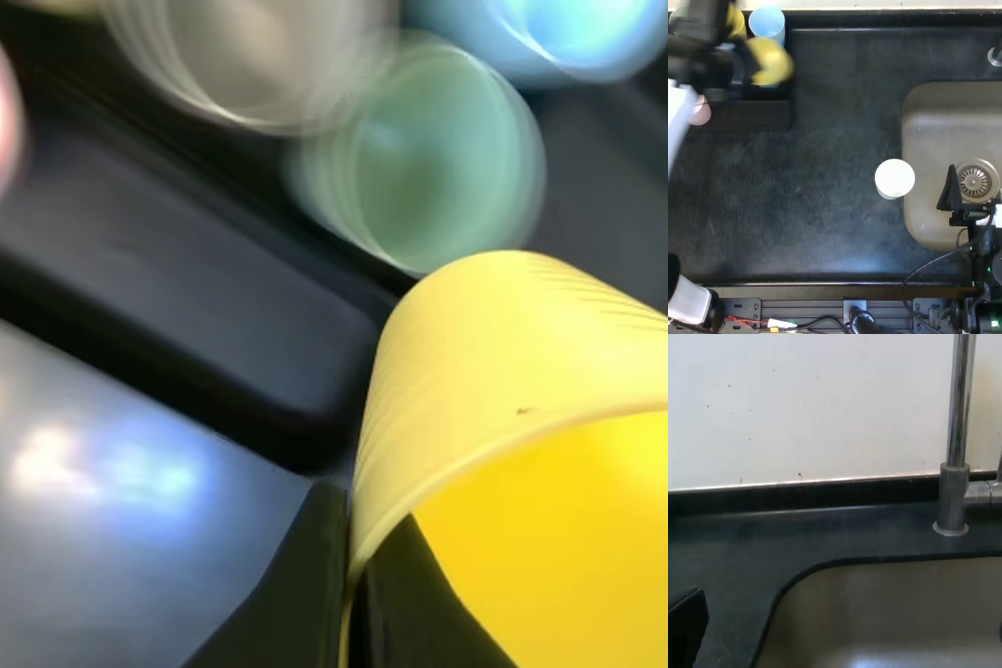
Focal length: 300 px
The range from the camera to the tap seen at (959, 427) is 35.6cm.
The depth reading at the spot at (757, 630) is 29.7cm.
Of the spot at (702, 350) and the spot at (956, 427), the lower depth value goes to the spot at (956, 427).
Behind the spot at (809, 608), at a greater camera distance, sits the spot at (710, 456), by 12.1cm.
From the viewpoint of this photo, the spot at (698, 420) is 47.5cm away.
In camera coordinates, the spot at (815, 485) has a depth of 49.1cm.
